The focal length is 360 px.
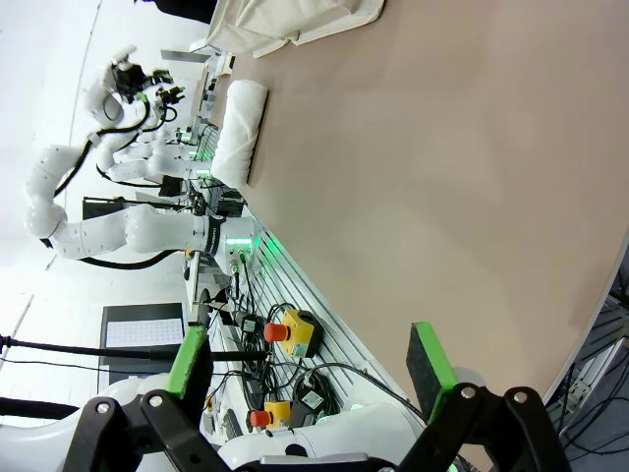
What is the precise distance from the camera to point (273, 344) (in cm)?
90.1

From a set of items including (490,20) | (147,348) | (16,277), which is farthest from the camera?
(16,277)

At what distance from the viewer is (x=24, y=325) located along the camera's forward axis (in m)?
2.800

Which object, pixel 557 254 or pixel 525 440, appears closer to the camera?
pixel 525 440

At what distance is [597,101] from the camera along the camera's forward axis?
0.143 m

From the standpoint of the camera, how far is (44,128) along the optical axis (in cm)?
429.6

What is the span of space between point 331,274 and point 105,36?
6.263 metres

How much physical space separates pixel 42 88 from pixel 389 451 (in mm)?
6389

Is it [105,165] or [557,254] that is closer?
[557,254]

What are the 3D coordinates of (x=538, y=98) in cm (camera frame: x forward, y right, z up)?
(18.0, 14.0, 9.0)

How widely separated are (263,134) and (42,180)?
2.034ft

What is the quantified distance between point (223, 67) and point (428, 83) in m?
2.291

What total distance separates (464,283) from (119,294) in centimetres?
440.9

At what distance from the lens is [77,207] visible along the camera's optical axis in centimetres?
472.0

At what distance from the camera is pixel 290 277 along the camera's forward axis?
84.7cm

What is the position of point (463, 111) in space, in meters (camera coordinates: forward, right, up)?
(0.238, 0.111, 0.098)

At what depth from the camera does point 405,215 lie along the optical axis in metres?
0.293

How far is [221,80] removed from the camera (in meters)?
2.357

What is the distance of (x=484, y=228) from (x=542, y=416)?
156 millimetres

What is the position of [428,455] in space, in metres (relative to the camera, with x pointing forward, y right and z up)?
(0.078, 0.029, -0.055)

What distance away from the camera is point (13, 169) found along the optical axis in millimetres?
4124

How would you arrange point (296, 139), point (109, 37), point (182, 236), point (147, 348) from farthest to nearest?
point (109, 37) > point (147, 348) > point (182, 236) > point (296, 139)

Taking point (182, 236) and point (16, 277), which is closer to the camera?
point (182, 236)
